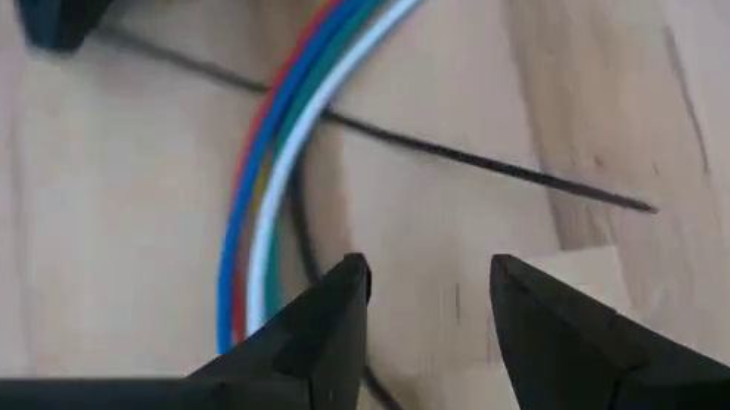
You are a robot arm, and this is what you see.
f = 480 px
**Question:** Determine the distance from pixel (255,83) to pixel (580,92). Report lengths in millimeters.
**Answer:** roughly 119 millimeters

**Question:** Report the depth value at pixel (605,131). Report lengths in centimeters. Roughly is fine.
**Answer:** I'd say 16 centimeters.

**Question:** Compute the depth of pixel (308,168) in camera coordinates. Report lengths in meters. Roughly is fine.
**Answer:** 0.17 meters from the camera.

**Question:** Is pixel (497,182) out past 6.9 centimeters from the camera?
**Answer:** yes

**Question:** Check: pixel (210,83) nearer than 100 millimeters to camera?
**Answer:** no

